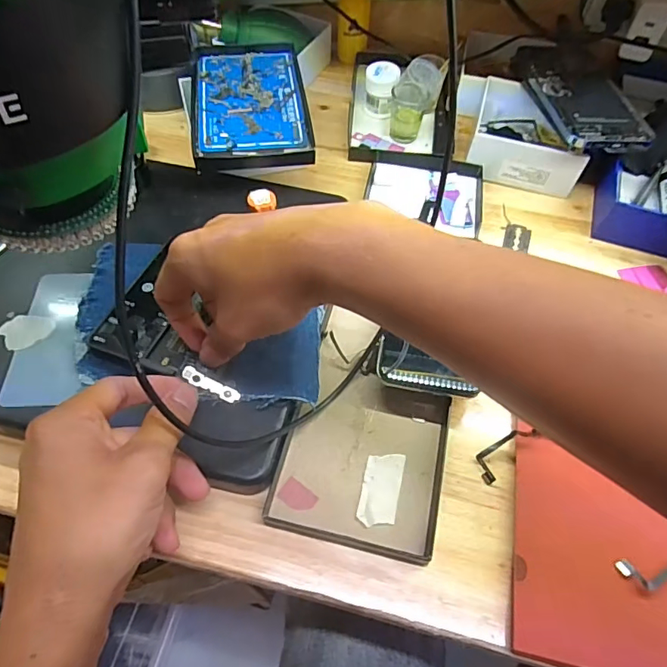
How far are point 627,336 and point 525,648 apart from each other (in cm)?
19.1

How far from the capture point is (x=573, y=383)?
6.68 inches

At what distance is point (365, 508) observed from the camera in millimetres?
294

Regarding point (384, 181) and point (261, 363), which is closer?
point (261, 363)

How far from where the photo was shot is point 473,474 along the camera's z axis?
0.312 metres

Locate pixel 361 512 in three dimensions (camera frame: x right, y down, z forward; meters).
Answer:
(0.017, 0.108, 0.293)

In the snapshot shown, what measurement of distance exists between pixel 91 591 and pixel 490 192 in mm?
429

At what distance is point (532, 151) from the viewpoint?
433mm

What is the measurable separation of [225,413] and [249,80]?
31.1 centimetres

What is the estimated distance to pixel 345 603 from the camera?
0.879 ft

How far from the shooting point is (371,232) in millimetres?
208

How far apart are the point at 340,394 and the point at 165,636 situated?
0.623 meters

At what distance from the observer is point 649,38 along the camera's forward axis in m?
0.427

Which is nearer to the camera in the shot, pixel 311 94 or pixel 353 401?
pixel 353 401

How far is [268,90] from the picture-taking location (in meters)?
0.434

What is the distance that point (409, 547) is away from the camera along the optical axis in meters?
0.281

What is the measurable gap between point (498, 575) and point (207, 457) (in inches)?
7.18

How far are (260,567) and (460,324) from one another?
0.189 metres

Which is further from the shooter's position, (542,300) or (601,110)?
(601,110)

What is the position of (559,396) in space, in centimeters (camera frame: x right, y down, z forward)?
(8.1, 2.3, 17.4)

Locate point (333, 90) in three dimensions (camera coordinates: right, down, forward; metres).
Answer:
(0.000, -0.266, 0.531)

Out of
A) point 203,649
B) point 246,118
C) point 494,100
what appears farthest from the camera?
point 203,649

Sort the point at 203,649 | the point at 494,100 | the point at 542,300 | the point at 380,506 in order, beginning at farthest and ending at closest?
the point at 203,649, the point at 494,100, the point at 380,506, the point at 542,300
